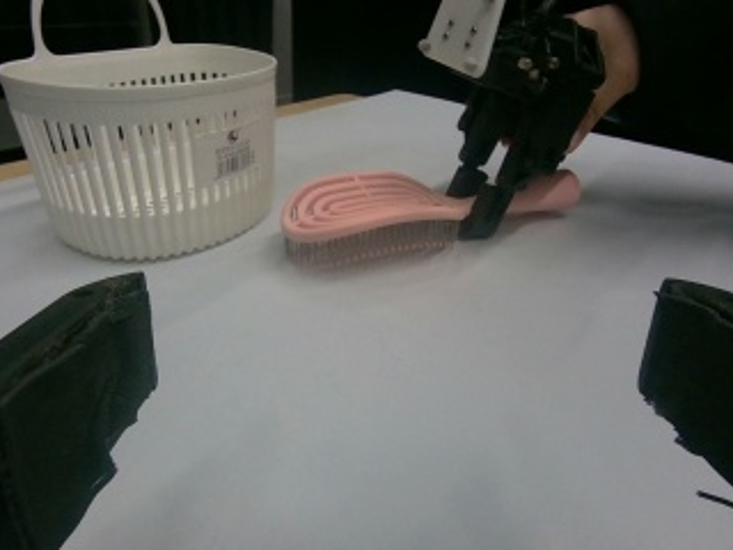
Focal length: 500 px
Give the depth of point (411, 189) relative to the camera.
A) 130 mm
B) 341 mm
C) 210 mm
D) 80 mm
B
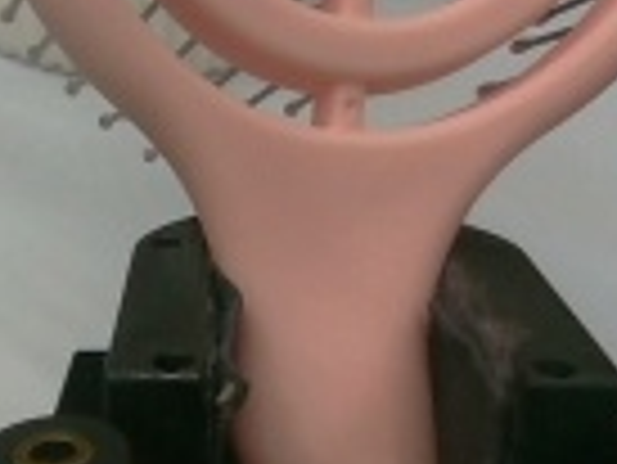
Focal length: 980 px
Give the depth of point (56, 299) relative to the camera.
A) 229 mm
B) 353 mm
A
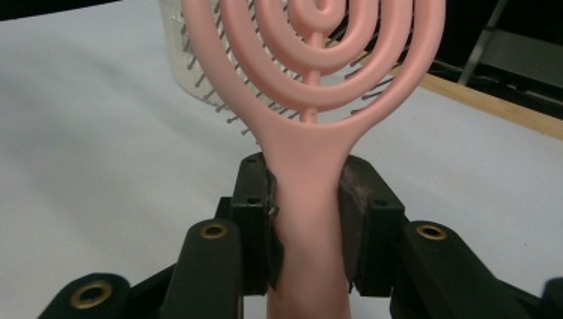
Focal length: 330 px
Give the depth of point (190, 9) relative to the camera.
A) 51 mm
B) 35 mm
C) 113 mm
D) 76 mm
D
